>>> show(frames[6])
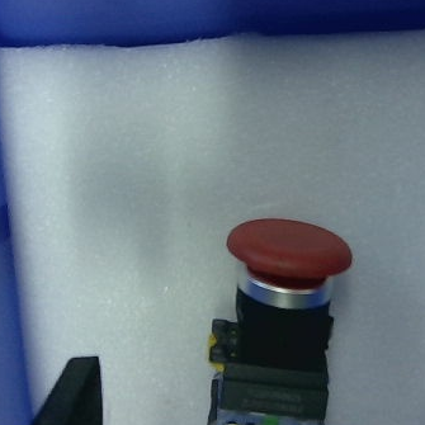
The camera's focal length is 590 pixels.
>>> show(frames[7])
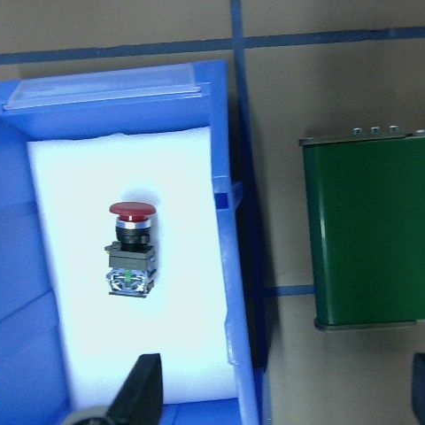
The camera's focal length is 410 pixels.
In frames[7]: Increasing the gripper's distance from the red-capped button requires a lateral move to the right.
